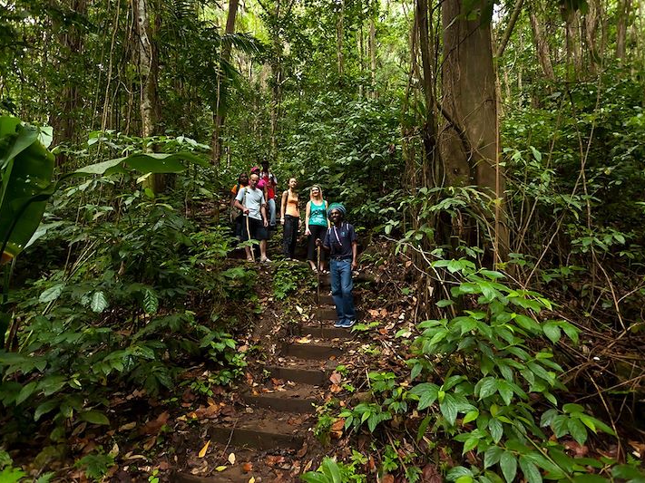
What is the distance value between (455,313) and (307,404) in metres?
1.64

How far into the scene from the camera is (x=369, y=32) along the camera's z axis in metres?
11.5

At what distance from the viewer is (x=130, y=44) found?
4771 mm

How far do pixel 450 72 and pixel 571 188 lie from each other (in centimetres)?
215

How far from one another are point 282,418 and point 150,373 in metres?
1.25

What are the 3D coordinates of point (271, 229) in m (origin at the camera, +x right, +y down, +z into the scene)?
(-1.00, -0.23, 7.13)

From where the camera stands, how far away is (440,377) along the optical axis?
2659 mm

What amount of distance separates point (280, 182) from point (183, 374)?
237 inches

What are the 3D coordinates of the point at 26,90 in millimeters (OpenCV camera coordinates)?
(-4626, -2374, 5754)

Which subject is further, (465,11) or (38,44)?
(38,44)

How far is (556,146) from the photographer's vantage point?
163 inches

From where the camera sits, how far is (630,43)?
18.3 ft

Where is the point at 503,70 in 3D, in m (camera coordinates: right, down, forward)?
(2.49, -2.35, 4.78)

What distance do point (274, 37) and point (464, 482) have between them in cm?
963

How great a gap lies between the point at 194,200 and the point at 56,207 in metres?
2.73

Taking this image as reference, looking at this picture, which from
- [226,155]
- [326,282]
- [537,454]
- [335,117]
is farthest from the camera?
[226,155]

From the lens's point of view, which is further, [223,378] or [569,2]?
[223,378]

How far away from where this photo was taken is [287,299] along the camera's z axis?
501 cm

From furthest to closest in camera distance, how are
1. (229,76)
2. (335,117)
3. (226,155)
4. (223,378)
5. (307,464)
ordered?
(226,155) > (335,117) > (229,76) > (223,378) > (307,464)

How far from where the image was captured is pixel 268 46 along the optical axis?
841 centimetres

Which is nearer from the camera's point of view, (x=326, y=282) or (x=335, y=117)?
(x=326, y=282)

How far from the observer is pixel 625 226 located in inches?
147

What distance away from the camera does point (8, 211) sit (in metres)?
2.57
